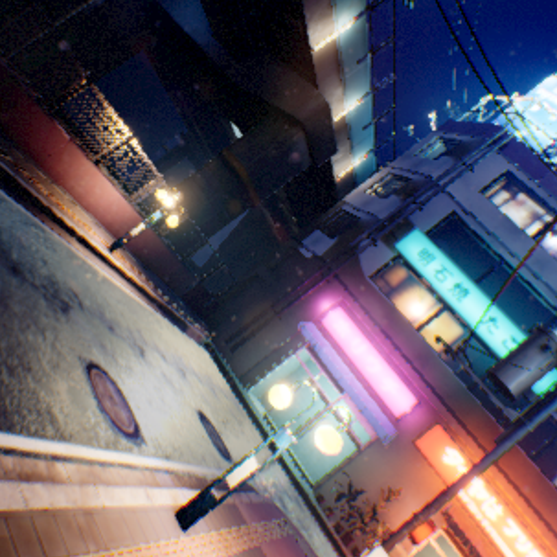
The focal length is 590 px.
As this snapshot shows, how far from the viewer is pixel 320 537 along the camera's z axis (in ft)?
64.9

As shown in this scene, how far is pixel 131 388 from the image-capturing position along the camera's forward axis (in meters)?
10.2

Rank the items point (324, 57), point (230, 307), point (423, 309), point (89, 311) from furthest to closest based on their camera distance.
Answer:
point (230, 307)
point (423, 309)
point (324, 57)
point (89, 311)

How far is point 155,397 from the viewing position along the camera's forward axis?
37.1 ft

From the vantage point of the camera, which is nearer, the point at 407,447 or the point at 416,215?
the point at 407,447

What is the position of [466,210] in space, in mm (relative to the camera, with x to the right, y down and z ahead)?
(7806, -3053, 25563)

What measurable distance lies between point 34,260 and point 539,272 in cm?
2055

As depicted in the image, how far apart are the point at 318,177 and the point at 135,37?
1261 centimetres

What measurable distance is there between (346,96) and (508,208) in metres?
8.36

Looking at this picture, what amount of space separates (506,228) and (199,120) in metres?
33.8

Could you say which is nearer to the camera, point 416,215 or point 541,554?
point 541,554

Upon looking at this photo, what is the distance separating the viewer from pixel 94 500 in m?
5.83

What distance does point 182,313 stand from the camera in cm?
2179

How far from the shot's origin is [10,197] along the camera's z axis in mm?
10314

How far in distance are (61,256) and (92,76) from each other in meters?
21.2

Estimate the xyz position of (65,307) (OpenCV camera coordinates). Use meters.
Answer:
(-3.43, 0.43, 9.41)

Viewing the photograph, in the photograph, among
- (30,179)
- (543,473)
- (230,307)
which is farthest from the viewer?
(230,307)

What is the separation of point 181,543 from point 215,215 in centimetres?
1768

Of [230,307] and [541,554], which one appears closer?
[541,554]

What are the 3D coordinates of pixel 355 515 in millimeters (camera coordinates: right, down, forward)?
(2495, 7808, 22717)

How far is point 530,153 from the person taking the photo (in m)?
25.9

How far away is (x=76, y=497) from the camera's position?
552 centimetres

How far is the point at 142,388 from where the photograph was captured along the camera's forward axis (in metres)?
10.9
